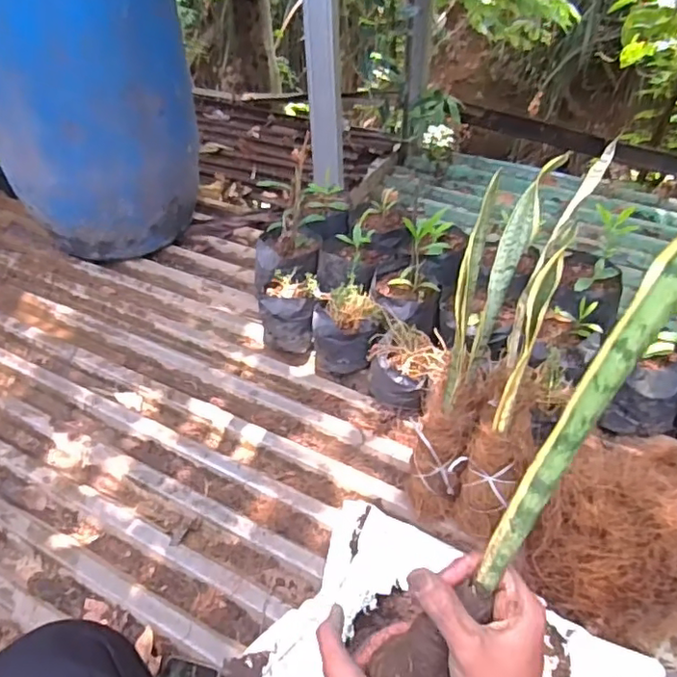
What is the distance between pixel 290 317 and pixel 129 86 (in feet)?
1.958

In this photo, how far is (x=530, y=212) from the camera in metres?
0.821

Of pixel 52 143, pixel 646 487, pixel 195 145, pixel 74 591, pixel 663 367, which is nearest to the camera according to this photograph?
pixel 646 487

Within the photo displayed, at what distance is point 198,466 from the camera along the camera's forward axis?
102.9 cm

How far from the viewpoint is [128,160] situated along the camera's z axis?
4.327 feet

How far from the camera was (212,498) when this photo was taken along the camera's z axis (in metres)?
0.979

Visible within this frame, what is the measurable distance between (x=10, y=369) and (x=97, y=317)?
20.6 cm

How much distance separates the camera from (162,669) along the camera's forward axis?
0.782m

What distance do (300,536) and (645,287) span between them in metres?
0.717

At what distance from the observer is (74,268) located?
4.857 ft

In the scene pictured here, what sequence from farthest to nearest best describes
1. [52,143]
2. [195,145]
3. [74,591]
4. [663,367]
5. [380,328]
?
1. [195,145]
2. [52,143]
3. [380,328]
4. [663,367]
5. [74,591]

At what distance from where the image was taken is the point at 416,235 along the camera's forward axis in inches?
44.19

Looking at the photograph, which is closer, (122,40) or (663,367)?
(663,367)

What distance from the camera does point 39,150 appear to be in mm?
1269

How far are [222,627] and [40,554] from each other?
1.025 feet

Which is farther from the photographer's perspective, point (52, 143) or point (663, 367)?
point (52, 143)

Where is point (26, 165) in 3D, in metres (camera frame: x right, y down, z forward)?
(-0.675, -0.377, 1.292)

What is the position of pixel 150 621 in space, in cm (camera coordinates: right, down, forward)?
(-25.9, 39.0, 83.5)

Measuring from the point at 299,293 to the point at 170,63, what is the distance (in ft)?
1.920

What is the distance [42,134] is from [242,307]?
1.791 feet

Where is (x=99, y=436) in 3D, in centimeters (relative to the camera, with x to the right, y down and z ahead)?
(-43.1, 17.6, 108.6)

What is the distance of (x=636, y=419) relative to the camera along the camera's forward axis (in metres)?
1.036

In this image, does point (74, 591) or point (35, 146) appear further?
point (35, 146)
